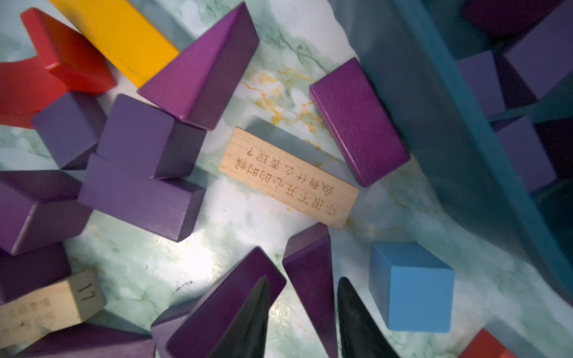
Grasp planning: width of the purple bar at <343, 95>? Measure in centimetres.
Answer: Around 3.0 centimeters
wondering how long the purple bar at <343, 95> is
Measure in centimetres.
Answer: Around 5.9 centimeters
